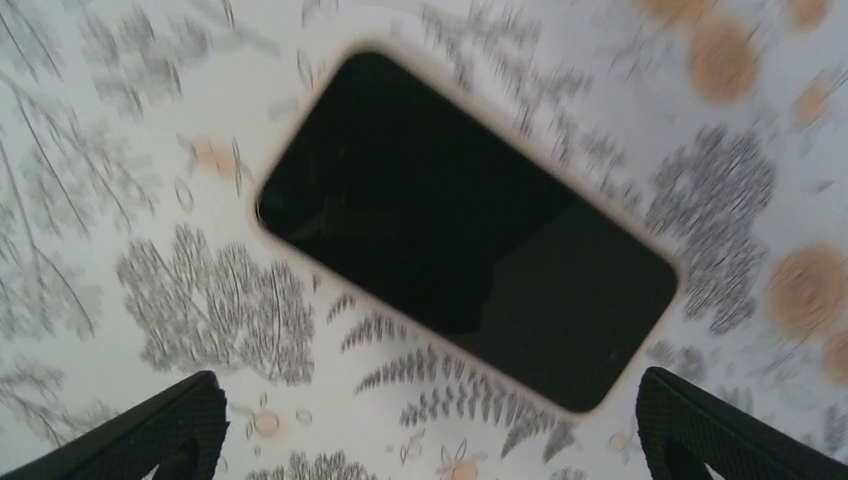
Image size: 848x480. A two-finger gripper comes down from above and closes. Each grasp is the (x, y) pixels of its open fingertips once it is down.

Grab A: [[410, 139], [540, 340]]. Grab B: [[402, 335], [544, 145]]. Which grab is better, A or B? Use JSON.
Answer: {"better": "B", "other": "too_narrow"}

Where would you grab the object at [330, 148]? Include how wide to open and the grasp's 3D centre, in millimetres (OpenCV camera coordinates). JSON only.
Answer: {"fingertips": [[411, 347], [549, 141]], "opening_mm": 90, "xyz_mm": [20, 1, 156]}

